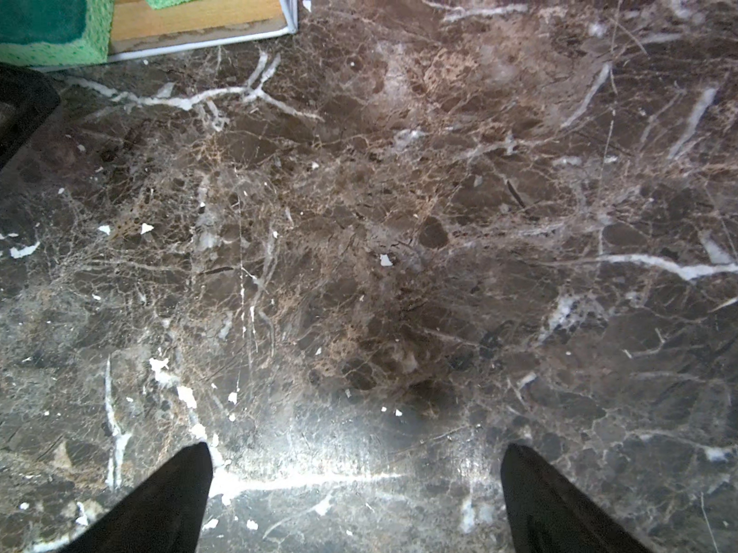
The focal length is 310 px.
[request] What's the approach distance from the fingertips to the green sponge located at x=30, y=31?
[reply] 15.1 centimeters.
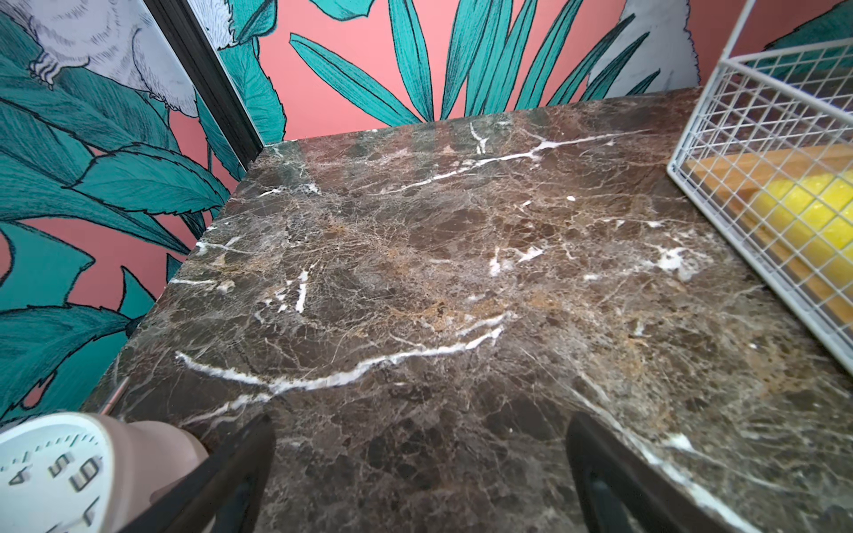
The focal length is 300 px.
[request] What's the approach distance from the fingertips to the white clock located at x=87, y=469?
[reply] 1.3 centimeters.
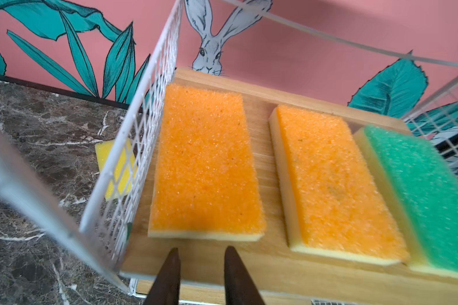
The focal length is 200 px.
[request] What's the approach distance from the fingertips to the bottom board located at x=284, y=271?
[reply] 1.3 centimeters.
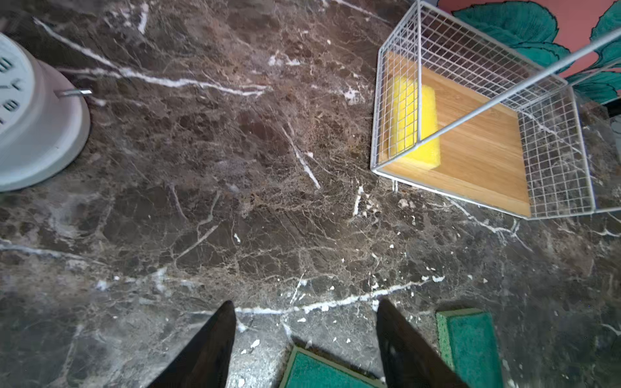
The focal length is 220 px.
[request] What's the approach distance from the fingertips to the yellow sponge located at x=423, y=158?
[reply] 21.1 centimeters.
